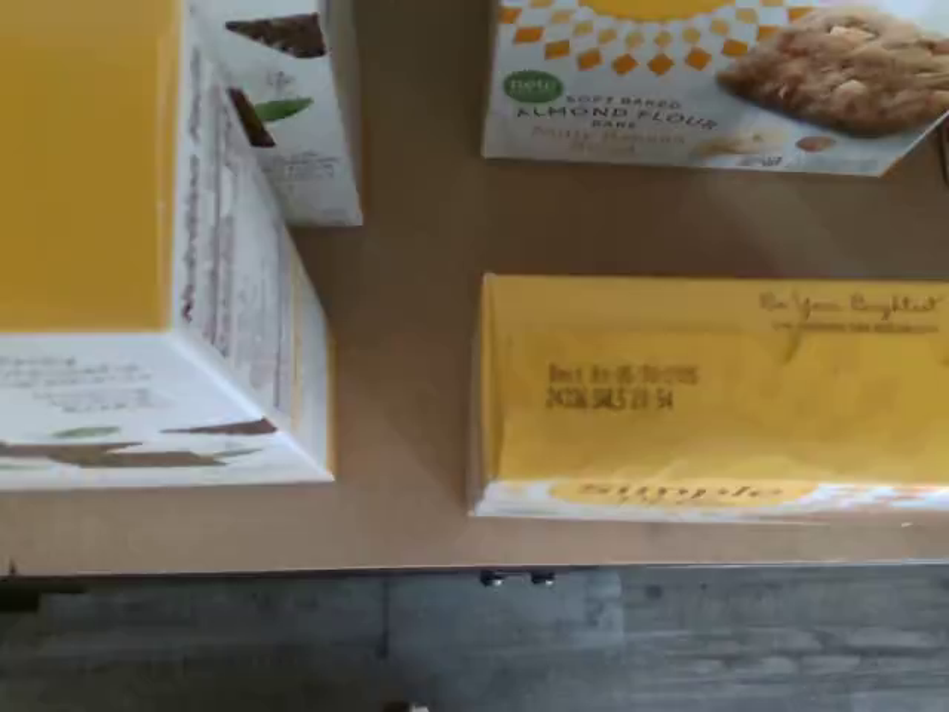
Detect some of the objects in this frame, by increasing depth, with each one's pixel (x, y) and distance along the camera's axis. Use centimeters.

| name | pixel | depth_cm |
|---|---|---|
| yellow and white box | [162, 322] | 11.9 |
| yellow and white box | [598, 398] | 18.3 |
| yellow and white box | [291, 67] | 22.7 |
| yellow and white box | [825, 86] | 28.5 |

